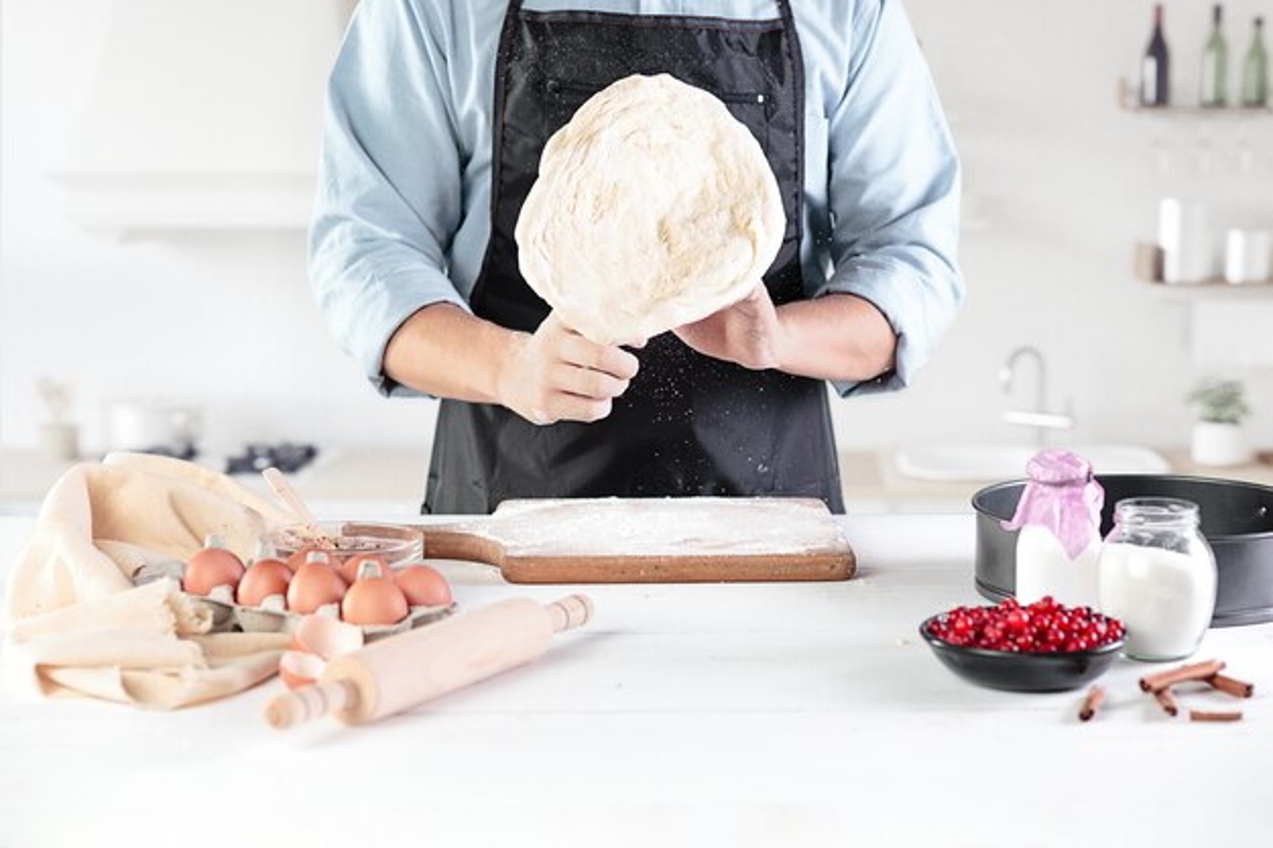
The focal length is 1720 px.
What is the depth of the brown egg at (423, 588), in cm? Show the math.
Edge pixels: (397, 585), (449, 585)
Physical span ≈ 4.6 cm
Span in the image = 449 - 397 = 52 px
Distance from the camera = focal length * physical span / span in the image = 1720 * 4.6 / 52 = 152.2 cm
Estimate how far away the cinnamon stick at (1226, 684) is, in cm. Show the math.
Edge pixels: (1205, 679), (1253, 694)
Physical span ≈ 3.8 cm
Span in the image = sqrt((1253 - 1205)^2 + (694 - 679)^2) = 50 px
Distance from the camera = focal length * physical span / span in the image = 1720 * 3.8 / 50 = 130.7 cm
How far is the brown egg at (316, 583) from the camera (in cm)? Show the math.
Edge pixels: (313, 552), (313, 613)
Physical span ≈ 5.1 cm
Span in the image = 613 - 552 = 61 px
Distance from the camera = focal length * physical span / span in the image = 1720 * 5.1 / 61 = 143.8 cm
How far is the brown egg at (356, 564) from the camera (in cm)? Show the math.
Edge pixels: (338, 573), (388, 562)
Physical span ≈ 4.5 cm
Span in the image = sqrt((388 - 338)^2 + (573 - 562)^2) = 51 px
Distance from the camera = focal length * physical span / span in the image = 1720 * 4.5 / 51 = 151.8 cm
